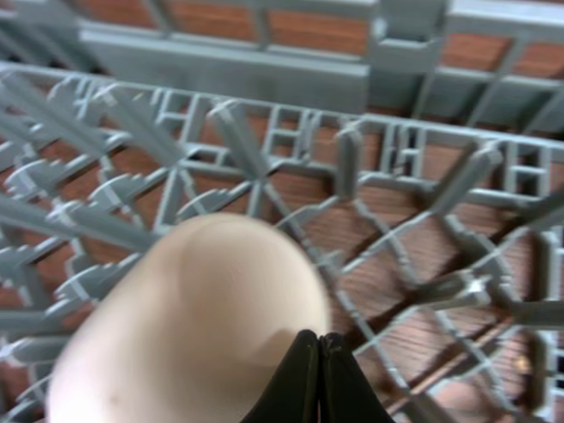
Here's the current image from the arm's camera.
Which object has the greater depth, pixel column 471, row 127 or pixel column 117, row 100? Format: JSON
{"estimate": "pixel column 471, row 127"}
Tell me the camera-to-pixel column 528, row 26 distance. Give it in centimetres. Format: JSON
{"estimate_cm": 14.5}
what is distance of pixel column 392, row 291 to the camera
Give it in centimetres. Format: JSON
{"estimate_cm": 21.7}
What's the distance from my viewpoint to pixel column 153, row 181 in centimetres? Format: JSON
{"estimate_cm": 24.6}
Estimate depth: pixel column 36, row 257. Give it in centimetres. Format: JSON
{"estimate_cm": 24.4}
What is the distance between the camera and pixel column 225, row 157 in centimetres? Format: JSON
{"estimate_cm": 24.0}
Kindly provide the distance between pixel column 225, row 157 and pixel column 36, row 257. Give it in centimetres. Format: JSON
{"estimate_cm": 12.6}
